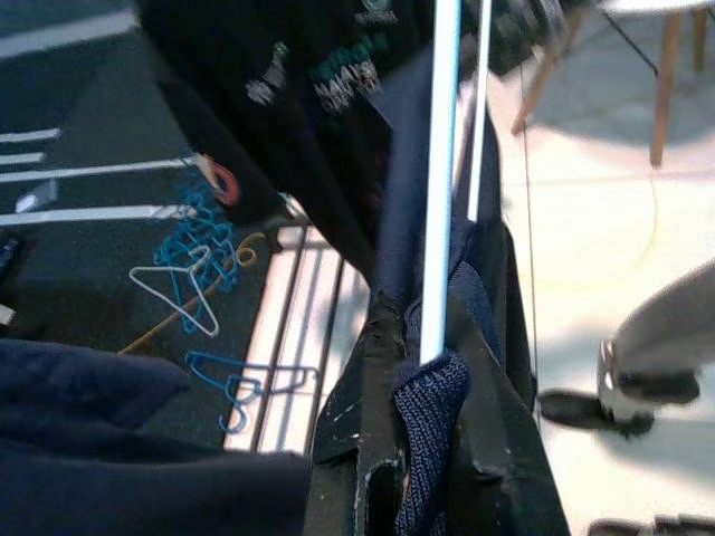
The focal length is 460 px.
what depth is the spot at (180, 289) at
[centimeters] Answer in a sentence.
The distance from the camera to the spot at (180, 289) is 112.4 centimeters.
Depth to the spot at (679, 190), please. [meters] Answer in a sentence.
Along the camera's viewing axis, the spot at (679, 190) is 1.004 meters out.
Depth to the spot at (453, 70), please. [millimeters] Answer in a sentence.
Relative to the camera, the spot at (453, 70) sits at a depth of 73 millimeters.
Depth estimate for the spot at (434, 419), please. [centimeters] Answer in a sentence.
Measured from the camera, the spot at (434, 419) is 6.0 centimeters away.
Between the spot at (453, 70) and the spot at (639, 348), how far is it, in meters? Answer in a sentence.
The direct distance between the spot at (639, 348) and the spot at (453, 70) works out to 0.560 meters.
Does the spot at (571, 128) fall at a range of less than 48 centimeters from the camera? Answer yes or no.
no
